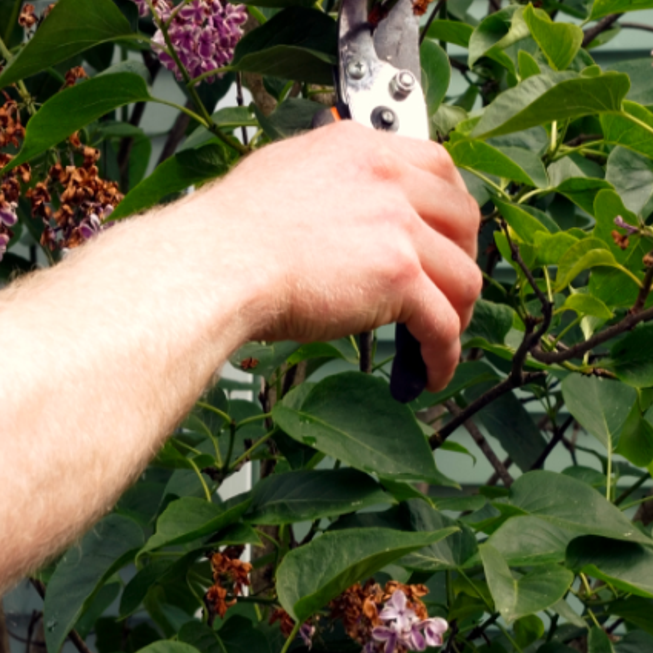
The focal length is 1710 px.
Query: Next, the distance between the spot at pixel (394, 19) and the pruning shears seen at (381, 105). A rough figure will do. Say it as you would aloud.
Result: Four centimetres
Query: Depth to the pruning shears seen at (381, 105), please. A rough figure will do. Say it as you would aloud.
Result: Seventy-eight centimetres
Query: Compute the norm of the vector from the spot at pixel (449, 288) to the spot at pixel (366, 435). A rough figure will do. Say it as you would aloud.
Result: Eleven centimetres
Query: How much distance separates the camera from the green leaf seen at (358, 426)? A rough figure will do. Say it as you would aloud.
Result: Eighty-one centimetres
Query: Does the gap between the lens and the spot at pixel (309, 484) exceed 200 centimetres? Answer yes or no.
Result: No
